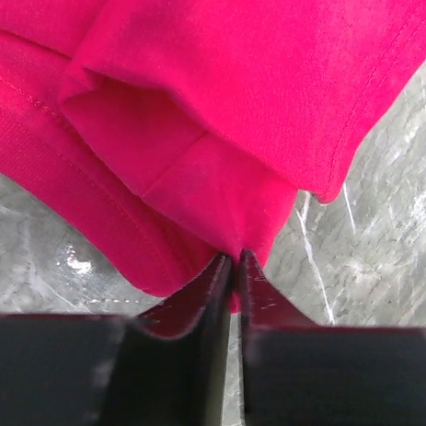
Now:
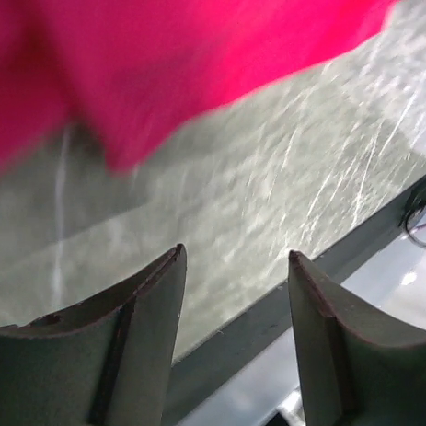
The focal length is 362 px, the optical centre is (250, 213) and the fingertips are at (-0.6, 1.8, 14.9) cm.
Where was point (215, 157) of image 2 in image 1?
[411, 184]
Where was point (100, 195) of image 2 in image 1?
[337, 248]
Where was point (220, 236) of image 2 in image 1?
out of view
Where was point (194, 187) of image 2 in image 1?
[403, 214]
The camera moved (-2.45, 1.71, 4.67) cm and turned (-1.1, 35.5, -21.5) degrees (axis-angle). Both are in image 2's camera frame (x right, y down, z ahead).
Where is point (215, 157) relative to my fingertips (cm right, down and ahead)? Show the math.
In image 1: (411, 184)
Lens distortion: small
With the camera's turn undone = (411, 184) rotated by (1.1, -35.5, 21.5) degrees = (182, 195)
Shift in y = 195 - 157 = 38 px
Pixels from centre = 195 - 213 = -18 px
Depth = (focal length * move down - pixels from centre * move ahead) / shift = (362 * 1.71 - (-18) * 4.67) / 38 = (619.02 - (-84.06)) / 38 = 703.08 / 38 = 18.5 cm
Right of the camera = (x - centre x) * depth / focal length = (215 - 250) * 18.5 / 362 = -1.8 cm
Down from the camera = (y - centre y) * depth / focal length = (157 - 213) * 18.5 / 362 = -2.9 cm
From the fingertips = (right, down, depth) - fingertips = (-1.8, -2.9, 18.5) - (-0.6, 1.8, 14.9) = (-1.2, -4.7, 3.6) cm
Is that point where the fingertips would close? no
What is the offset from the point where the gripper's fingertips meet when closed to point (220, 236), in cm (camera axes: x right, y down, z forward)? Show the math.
In image 1: out of view, so can't triangulate
Estimated depth ≈ 22.5 cm
Right of the camera = (x - centre x) * depth / focal length = (220 - 250) * 22.5 / 362 = -1.9 cm
Down from the camera = (y - centre y) * depth / focal length = (236 - 213) * 22.5 / 362 = 1.4 cm
From the fingertips = (right, down, depth) - fingertips = (-1.9, 1.4, 22.5) - (-0.6, 1.8, 14.9) = (-1.3, -0.4, 7.6) cm
Is that point where the fingertips would close? no
